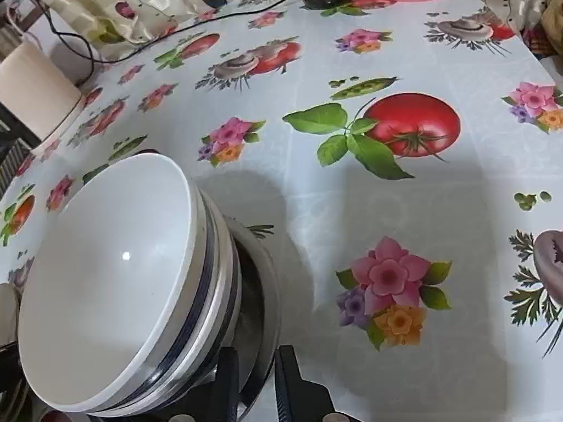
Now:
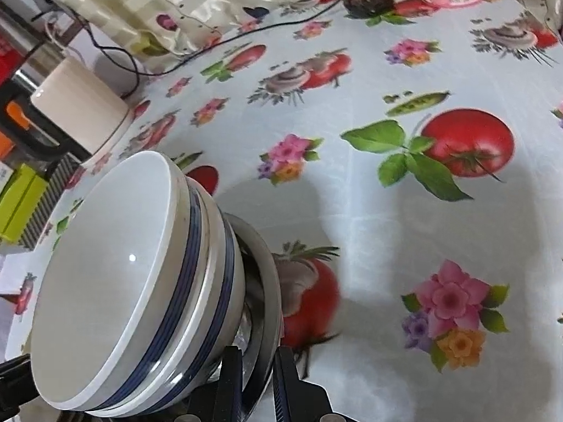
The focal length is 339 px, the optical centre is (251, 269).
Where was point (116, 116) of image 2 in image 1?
[68, 103]
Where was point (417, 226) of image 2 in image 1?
[355, 204]
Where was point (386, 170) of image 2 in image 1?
[326, 150]
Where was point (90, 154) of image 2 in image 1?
[40, 140]
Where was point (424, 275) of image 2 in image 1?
[361, 252]
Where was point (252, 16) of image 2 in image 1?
[210, 6]
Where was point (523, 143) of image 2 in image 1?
[470, 127]
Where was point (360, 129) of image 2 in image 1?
[302, 111]
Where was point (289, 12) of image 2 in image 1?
[246, 2]
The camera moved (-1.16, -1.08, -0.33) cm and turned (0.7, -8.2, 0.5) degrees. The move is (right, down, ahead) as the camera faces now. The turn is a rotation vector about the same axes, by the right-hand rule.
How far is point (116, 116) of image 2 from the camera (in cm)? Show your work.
Match in image 1: (68, 103)
Lens distortion: too large to triangulate
Depth by eye: about 51.5 cm
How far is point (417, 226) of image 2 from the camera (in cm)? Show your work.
Match in image 1: (355, 204)
Lens distortion: too large to triangulate
Depth by eye: about 17.8 cm
